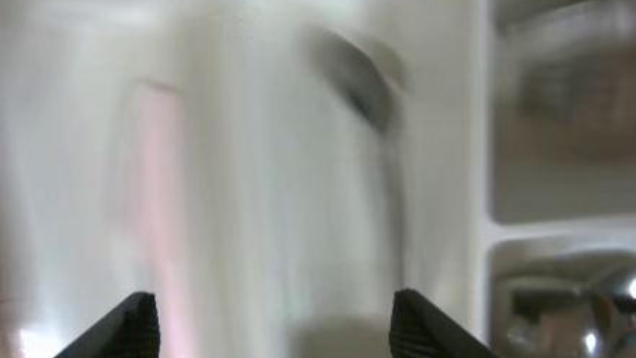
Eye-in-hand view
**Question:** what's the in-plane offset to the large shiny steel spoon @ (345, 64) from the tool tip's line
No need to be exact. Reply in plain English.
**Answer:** Shift 0.03 metres right and 0.02 metres up.

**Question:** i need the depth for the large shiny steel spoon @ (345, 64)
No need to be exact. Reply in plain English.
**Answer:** 0.20 metres or so.

